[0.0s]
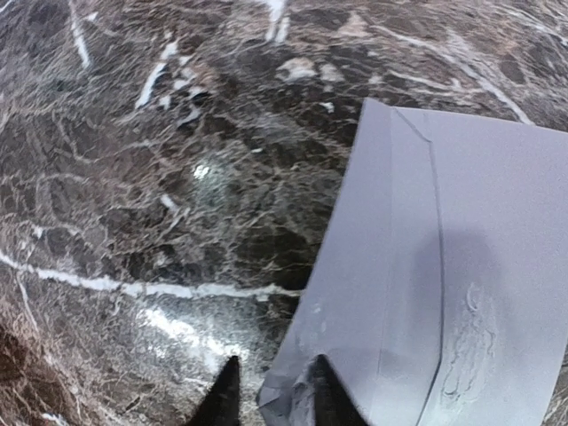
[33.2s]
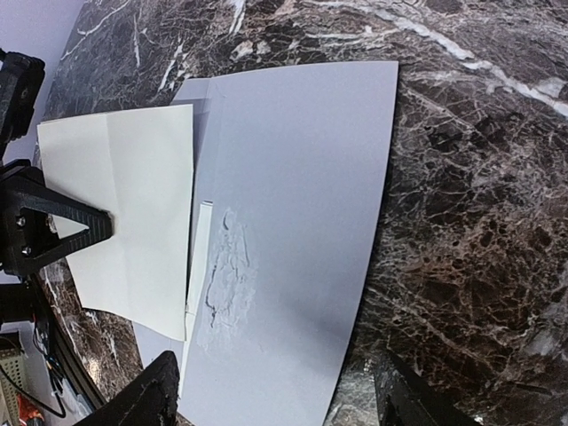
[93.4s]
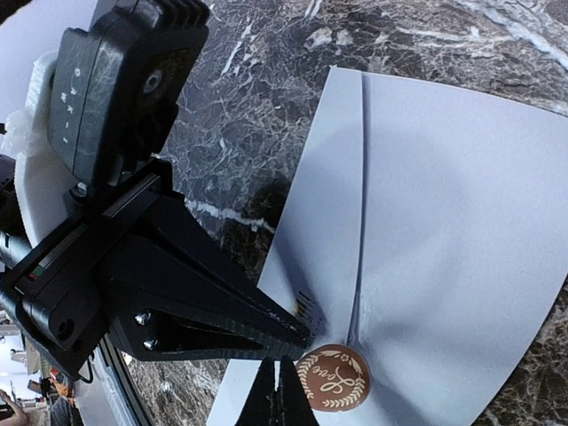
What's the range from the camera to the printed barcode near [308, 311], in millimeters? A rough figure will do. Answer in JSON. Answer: {"result_mm": 122}
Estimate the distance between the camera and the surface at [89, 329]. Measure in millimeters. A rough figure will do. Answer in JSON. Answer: {"result_mm": 97}
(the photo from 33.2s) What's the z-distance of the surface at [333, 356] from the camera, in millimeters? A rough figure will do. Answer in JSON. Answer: {"result_mm": 119}
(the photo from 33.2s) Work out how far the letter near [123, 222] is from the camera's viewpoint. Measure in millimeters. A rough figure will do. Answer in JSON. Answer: {"result_mm": 181}
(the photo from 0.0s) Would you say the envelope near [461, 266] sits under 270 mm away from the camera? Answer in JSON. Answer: {"result": true}
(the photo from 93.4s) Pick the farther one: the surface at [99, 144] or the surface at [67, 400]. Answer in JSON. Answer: {"result": "surface at [67, 400]"}
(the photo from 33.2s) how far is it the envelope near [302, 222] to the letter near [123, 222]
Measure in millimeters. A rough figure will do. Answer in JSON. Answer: {"result_mm": 121}
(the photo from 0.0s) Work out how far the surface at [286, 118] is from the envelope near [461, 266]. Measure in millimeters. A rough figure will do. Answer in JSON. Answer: {"result_mm": 97}
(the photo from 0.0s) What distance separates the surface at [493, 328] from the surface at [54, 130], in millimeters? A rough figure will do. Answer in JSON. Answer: {"result_mm": 253}
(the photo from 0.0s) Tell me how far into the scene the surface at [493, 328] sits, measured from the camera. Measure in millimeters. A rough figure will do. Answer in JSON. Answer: {"result_mm": 106}
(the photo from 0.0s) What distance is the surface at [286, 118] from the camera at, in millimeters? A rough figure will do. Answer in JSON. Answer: {"result_mm": 124}
